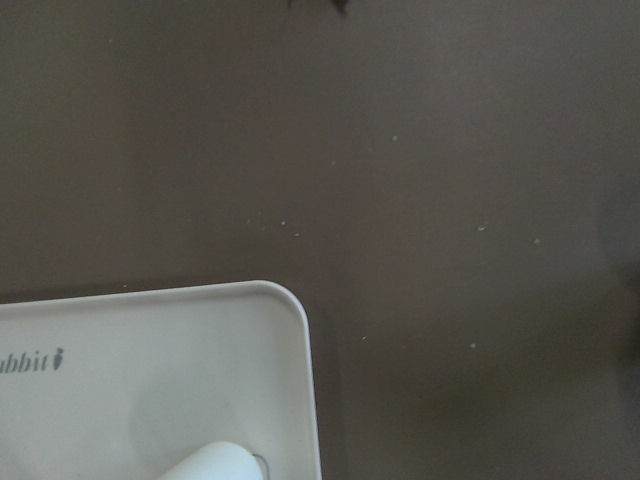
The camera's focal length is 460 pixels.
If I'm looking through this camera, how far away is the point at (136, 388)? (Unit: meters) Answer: 0.339 m
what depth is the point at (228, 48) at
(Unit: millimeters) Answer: 333 mm
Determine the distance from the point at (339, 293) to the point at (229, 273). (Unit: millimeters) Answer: 80 mm
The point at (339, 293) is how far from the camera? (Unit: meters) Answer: 0.321 m
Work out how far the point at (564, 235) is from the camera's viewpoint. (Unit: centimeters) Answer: 30.1 cm
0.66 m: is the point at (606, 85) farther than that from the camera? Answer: No
